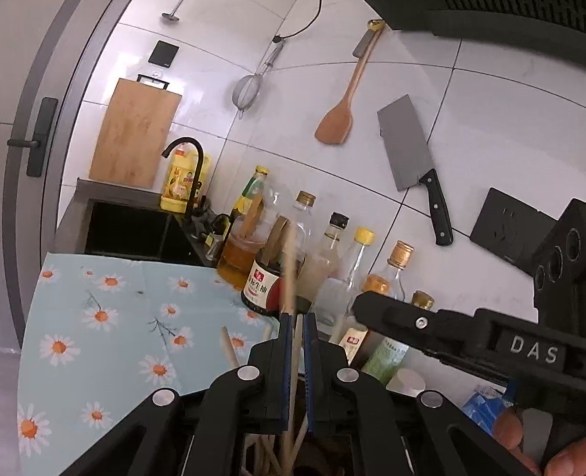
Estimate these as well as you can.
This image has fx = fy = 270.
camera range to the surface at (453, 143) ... 37.8 cm
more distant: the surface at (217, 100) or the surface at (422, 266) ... the surface at (217, 100)
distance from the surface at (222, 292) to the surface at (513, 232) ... 55.3 cm
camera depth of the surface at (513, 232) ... 29.1 cm
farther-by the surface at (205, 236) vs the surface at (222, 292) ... 22.1 cm
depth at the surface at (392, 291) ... 38.2 cm
